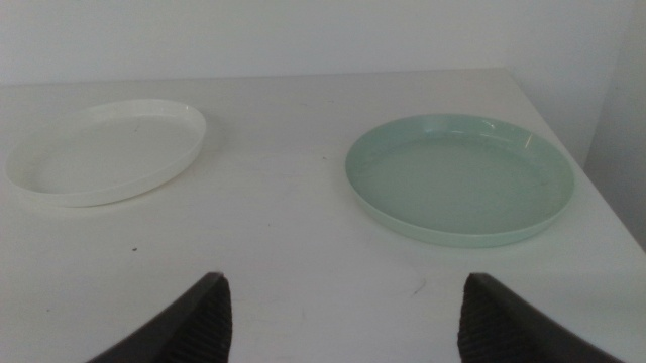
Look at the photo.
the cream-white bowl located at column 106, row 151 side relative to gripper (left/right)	left
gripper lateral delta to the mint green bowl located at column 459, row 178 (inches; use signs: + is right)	4.4
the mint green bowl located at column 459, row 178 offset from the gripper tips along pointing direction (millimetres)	279
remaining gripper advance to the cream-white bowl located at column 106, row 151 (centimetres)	35.1
